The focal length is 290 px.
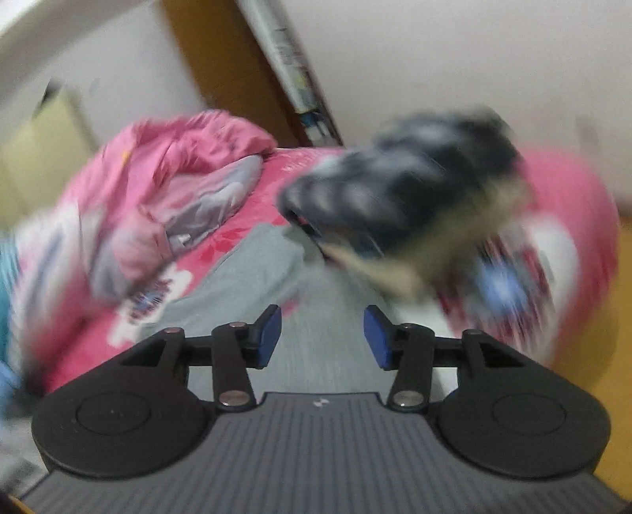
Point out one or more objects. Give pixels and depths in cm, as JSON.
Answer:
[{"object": "pink quilt", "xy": [165, 189], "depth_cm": 74.2}]

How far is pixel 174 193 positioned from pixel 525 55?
114.0 cm

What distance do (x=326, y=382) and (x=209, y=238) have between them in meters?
0.502

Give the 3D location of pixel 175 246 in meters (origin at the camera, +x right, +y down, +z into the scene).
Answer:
(-0.329, -0.007, 0.612)

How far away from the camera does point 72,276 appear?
506 mm

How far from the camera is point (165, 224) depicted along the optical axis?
0.610 metres

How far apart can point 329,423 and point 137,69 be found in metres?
2.712

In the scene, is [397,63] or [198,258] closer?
[198,258]

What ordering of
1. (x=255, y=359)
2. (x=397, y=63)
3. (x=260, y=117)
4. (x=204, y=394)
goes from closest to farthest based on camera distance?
(x=255, y=359)
(x=204, y=394)
(x=397, y=63)
(x=260, y=117)

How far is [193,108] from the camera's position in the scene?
2.031 m

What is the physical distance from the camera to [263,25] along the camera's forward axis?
6.451 feet

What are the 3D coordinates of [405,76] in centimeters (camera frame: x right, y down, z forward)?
(36.2, -74.6, 107.6)

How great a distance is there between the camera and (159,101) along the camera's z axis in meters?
1.906

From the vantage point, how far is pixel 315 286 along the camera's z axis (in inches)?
14.06

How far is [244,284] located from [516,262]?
36.0 cm

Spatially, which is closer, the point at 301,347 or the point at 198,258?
the point at 301,347

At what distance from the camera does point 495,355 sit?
0.077 metres

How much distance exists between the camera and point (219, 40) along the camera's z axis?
1808 millimetres
